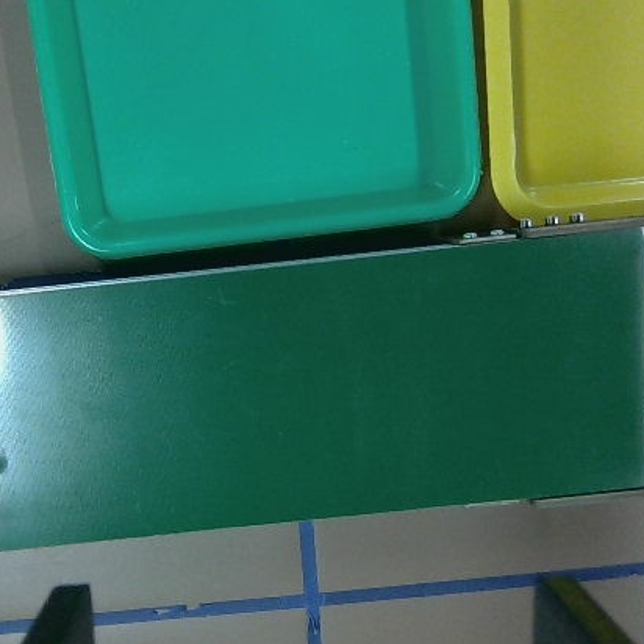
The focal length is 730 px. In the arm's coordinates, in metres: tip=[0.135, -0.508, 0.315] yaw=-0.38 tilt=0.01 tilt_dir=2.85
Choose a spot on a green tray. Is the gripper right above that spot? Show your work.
Green tray: at (236, 100)
Going straight down, the gripper lands at: (279, 387)
Gap right in the image ≈ -0.022 m
Gap up in the image ≈ 0.169 m
Image right, in the arm's axes = (cos(yaw), sin(yaw)) = (cos(-0.38), sin(-0.38)) = (0.929, -0.371)
Image up, in the arm's axes = (-sin(yaw), cos(yaw)) = (0.371, 0.929)
Move = gap right · image right + gap up · image up = -0.022 · (0.929, -0.371) + 0.169 · (0.371, 0.929) = (0.042, 0.165) m
Goal = tip + move = (0.135, -0.508) + (0.042, 0.165) = (0.177, -0.343) m
Length of the move = √(0.042² + 0.165²) = 0.170 m
Lined up (within 0.02 m)? 0.170 ≥ 0.02, so no
